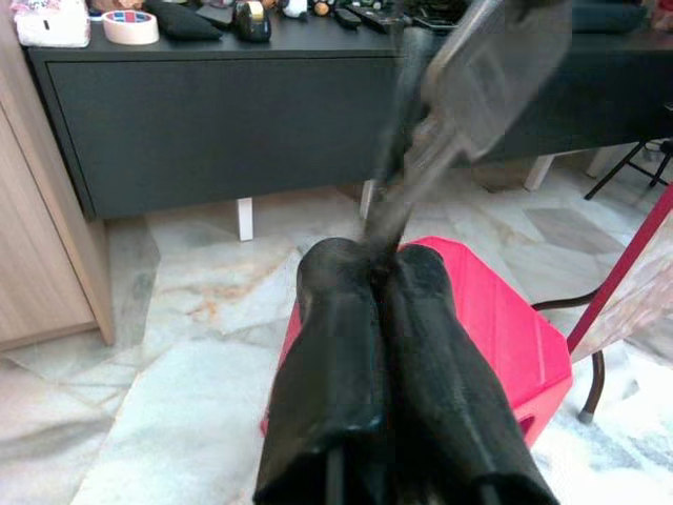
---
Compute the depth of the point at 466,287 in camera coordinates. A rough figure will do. Close to 0.57 meters.
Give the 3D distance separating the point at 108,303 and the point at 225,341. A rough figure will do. Looks like 0.28 meters.
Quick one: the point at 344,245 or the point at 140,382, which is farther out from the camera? That would be the point at 140,382.
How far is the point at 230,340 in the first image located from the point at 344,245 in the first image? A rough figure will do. Approximately 0.96 meters.
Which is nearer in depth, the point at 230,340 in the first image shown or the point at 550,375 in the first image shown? The point at 550,375 in the first image shown is in front.
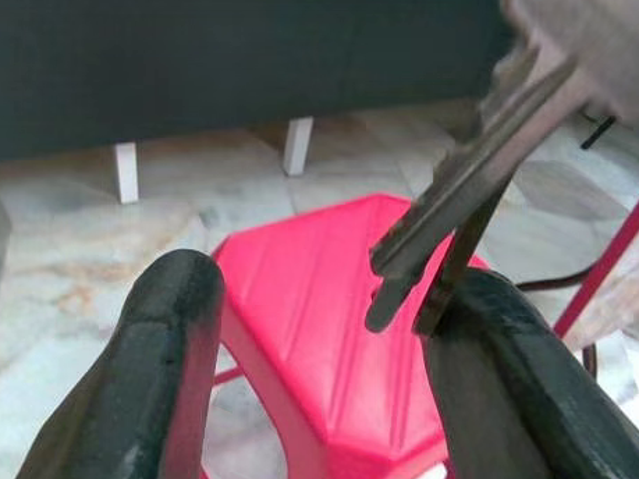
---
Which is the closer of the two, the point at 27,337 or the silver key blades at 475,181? The silver key blades at 475,181 is nearer.
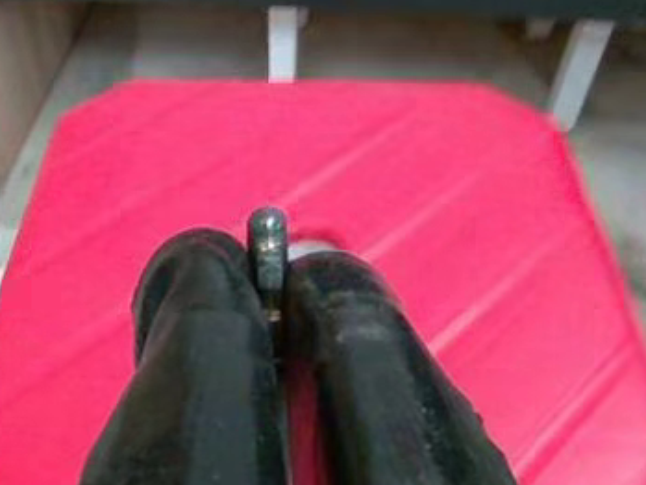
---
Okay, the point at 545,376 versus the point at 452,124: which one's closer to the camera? The point at 545,376, I think.
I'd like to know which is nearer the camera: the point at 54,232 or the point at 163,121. The point at 54,232 is closest.
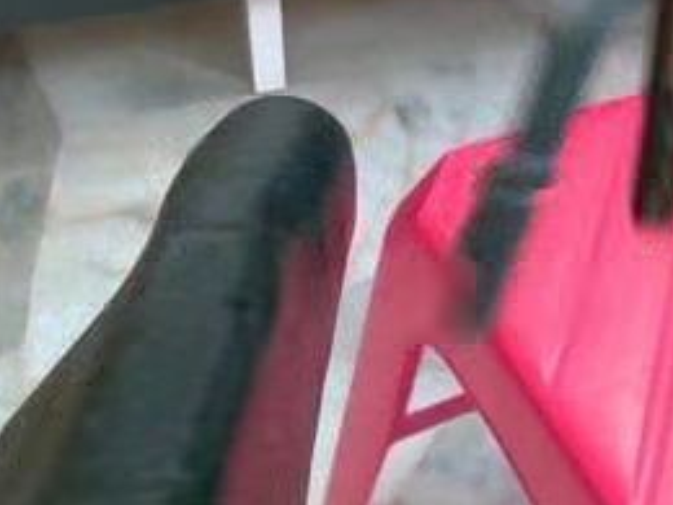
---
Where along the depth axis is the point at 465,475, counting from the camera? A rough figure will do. 0.93 meters or so.
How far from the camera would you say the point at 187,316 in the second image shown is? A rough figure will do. Roughly 0.08 meters from the viewpoint.
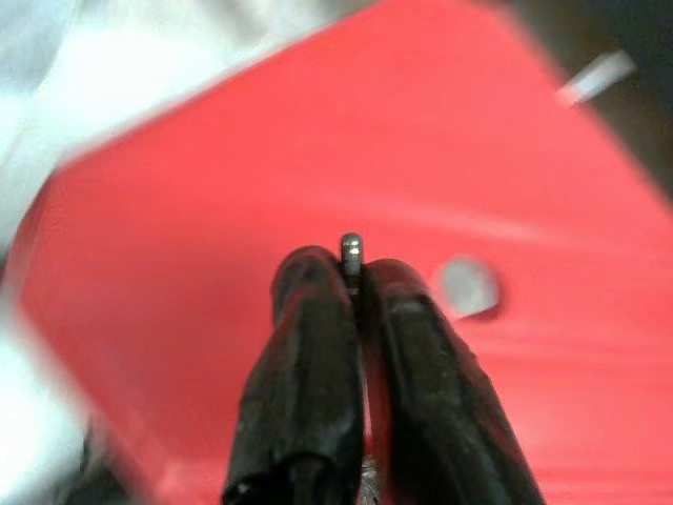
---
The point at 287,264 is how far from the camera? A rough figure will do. Around 0.09 meters.
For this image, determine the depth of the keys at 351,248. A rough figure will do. Roughly 0.09 meters.
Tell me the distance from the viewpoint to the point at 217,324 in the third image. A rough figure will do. 0.07 meters, roughly.
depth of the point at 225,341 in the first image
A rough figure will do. Its depth is about 0.99 meters.
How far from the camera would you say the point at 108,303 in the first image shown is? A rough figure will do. Around 0.97 meters.
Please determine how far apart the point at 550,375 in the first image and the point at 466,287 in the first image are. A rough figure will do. approx 0.15 meters
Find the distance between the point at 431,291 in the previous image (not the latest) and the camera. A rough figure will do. Roughly 0.54 meters from the viewpoint.
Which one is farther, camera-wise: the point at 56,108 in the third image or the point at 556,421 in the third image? I think the point at 56,108 in the third image.
